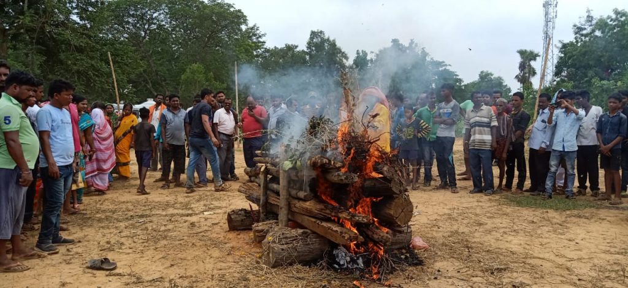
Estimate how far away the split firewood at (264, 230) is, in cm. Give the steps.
Edge pixels: (276, 220), (254, 242)
True span across the view ≈ 37.0 cm
Span in pixels = sqrt((276 - 254)^2 + (242 - 220)^2) = 31 px
Focal length ≈ 380 px
Depth = focal length * true span / span in pixels = 380 * 37.0 / 31 = 453.5 cm
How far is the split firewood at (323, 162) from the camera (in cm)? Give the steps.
Edge pixels: (308, 162), (342, 163)
True span across the view ≈ 34.5 cm
Span in pixels = sqrt((342 - 308)^2 + (163 - 162)^2) = 34 px
Depth = focal length * true span / span in pixels = 380 * 34.5 / 34 = 385.6 cm
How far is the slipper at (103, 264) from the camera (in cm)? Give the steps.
Edge pixels: (87, 264), (117, 264)
True span across the view ≈ 30.9 cm
Span in pixels = 117 - 87 = 30 px
Depth = focal length * true span / span in pixels = 380 * 30.9 / 30 = 391.4 cm
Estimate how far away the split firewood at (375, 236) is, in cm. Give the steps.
Edge pixels: (359, 228), (391, 238)
True span across the view ≈ 33.4 cm
Span in pixels = sqrt((391 - 359)^2 + (238 - 228)^2) = 34 px
Depth = focal length * true span / span in pixels = 380 * 33.4 / 34 = 373.3 cm
